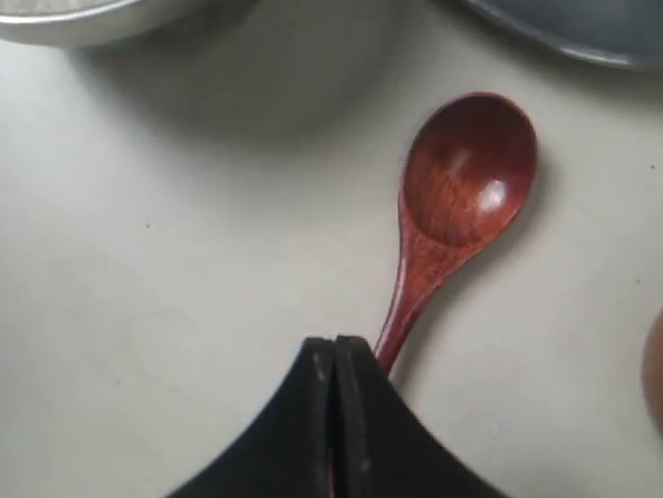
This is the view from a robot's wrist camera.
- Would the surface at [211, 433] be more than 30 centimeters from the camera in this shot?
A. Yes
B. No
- B. No
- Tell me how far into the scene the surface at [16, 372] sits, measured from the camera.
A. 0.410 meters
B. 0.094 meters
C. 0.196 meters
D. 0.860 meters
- C. 0.196 meters
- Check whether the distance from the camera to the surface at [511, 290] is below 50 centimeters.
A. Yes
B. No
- A. Yes
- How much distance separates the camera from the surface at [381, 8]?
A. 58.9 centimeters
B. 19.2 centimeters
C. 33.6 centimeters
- B. 19.2 centimeters
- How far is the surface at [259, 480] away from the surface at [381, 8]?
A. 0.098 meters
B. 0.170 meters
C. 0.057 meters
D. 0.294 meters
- B. 0.170 meters
